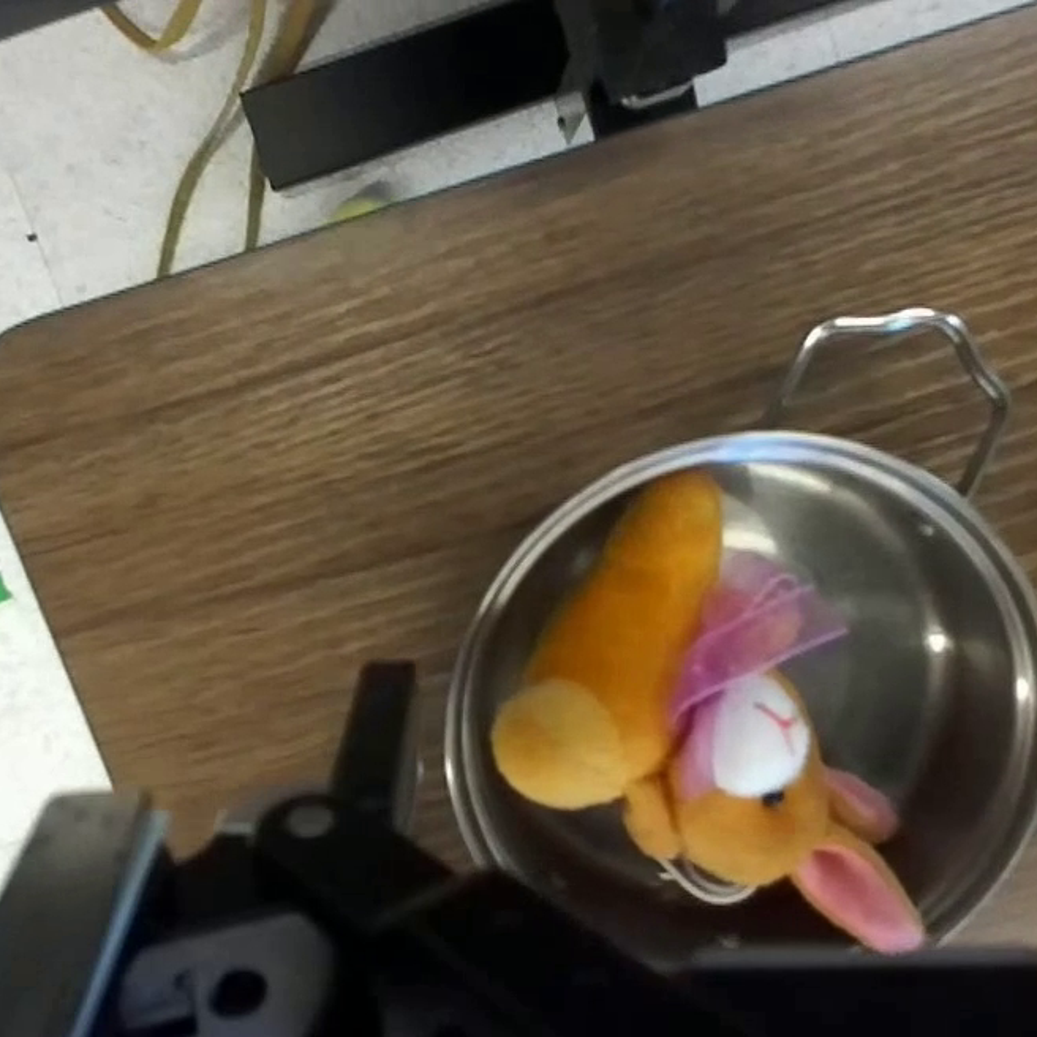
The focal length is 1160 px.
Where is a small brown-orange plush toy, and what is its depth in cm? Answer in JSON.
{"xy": [580, 729], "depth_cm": 16.8}
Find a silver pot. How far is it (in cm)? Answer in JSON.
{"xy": [925, 690], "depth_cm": 20.2}
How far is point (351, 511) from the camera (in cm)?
20.2
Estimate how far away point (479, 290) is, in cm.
19.5
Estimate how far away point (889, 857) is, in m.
0.20
